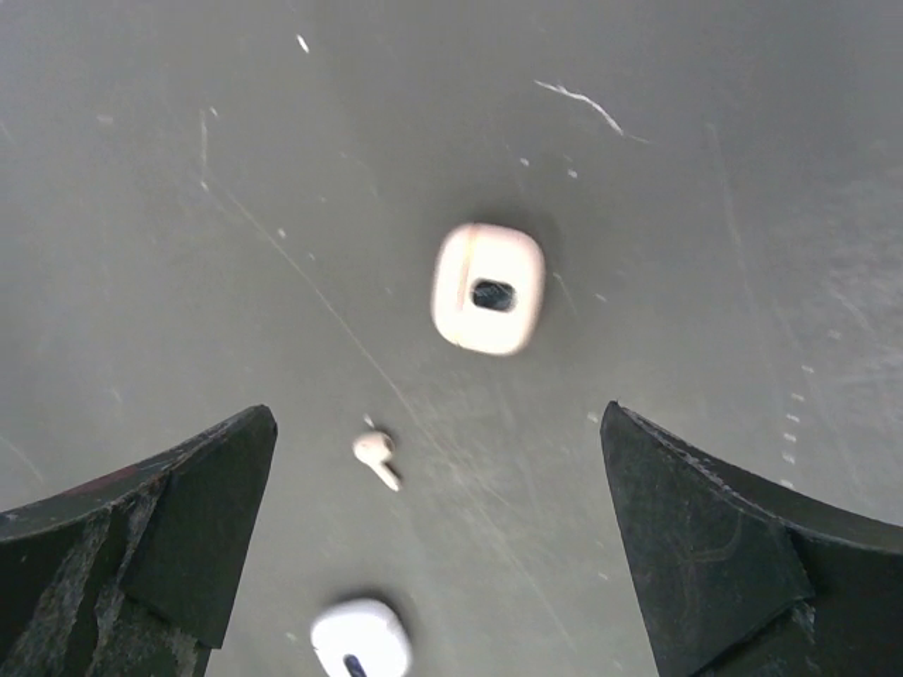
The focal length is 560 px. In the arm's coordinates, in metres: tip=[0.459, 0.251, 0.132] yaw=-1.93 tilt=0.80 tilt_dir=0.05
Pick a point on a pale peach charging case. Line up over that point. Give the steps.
Pale peach charging case: at (481, 253)
Spot straight below the gripper: (532, 354)
Gap right in the image ≈ -0.016 m
Gap up in the image ≈ 0.044 m
Image right, in the arm's axes = (cos(yaw), sin(yaw)) = (cos(-1.93), sin(-1.93)) = (-0.352, -0.936)
Image up, in the arm's axes = (-sin(yaw), cos(yaw)) = (0.936, -0.352)
Move = gap right · image right + gap up · image up = -0.016 · (-0.352, -0.936) + 0.044 · (0.936, -0.352) = (0.047, -0.001) m
New position = tip + move = (0.459, 0.251) + (0.047, -0.001) = (0.506, 0.250) m
Length of the move = √(0.047² + (-0.001)²) = 0.047 m
Already lined up (within 0.02 m)? 0.047 ≥ 0.02, so no
